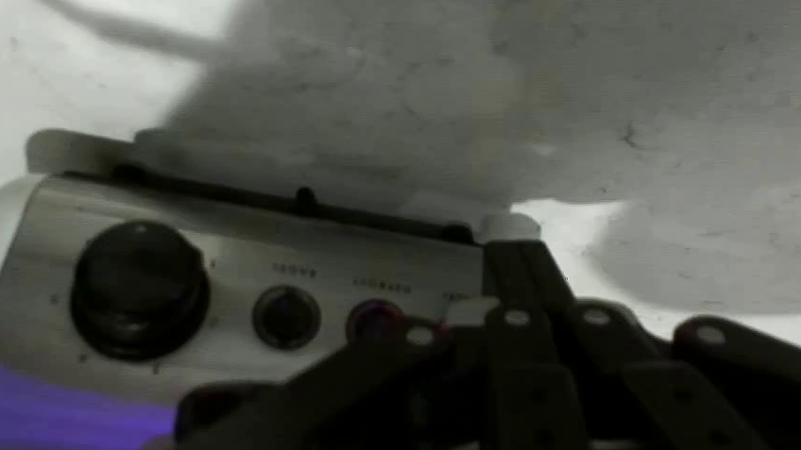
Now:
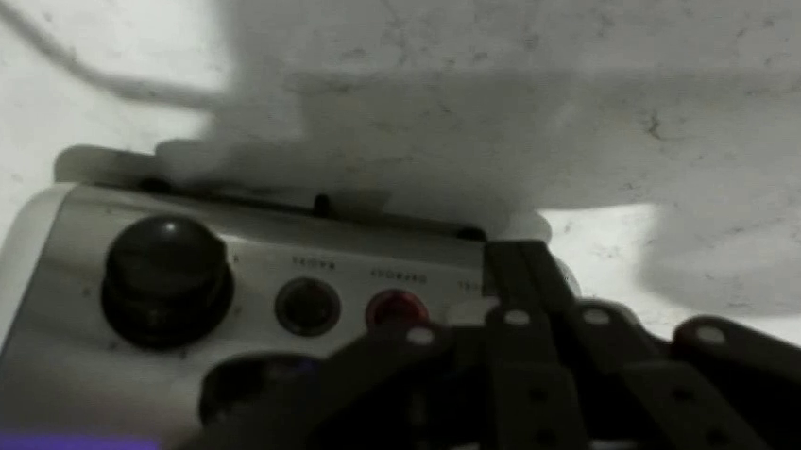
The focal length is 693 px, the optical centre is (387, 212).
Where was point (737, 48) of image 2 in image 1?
[717, 62]
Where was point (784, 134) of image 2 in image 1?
[765, 146]
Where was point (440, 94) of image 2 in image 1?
[404, 96]
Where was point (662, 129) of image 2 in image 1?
[638, 138]
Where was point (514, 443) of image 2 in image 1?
on the gripper
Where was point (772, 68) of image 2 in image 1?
[754, 83]
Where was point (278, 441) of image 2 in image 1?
on the gripper
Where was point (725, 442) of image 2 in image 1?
on the gripper
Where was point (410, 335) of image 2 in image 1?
on the gripper
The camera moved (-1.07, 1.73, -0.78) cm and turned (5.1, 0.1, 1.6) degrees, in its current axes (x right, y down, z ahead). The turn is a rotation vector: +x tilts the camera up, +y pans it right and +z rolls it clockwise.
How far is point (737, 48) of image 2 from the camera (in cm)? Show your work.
Match in image 1: (717, 62)
Lens distortion: small
Without the rotation = (717, 62) rotated by (-5.1, -0.1, -1.6) degrees = (707, 117)
Disparity in y = 117 - 48 = 69 px
Pixels from centre = 117 - 212 = -95 px
Depth = (focal length * move down - pixels from centre * move ahead) / disparity = (693 * 1.73 - (-95) * (-0.78)) / 69 = (1198.89 - 74.1) / 69 = 1124.79 / 69 = 16.3 cm
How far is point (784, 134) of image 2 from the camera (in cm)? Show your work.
Match in image 1: (765, 146)
Lens distortion: small
Without the rotation = (765, 146) rotated by (-5.1, -0.1, -1.6) degrees = (760, 197)
Disparity in y = 197 - 134 = 63 px
Pixels from centre = 197 - 212 = -15 px
Depth = (focal length * move down - pixels from centre * move ahead) / disparity = (693 * 1.73 - (-15) * (-0.78)) / 63 = (1198.89 - 11.7) / 63 = 1187.19 / 63 = 18.8 cm
